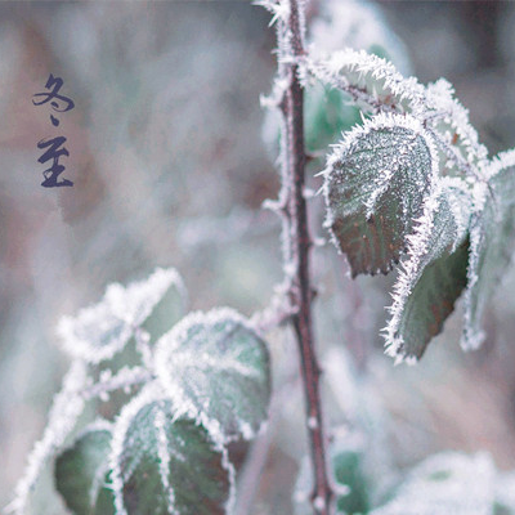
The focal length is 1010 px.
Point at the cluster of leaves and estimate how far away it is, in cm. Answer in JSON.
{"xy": [419, 198], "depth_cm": 25.1}
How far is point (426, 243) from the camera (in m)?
0.245
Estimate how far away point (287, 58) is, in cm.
26.3
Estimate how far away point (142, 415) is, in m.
0.288
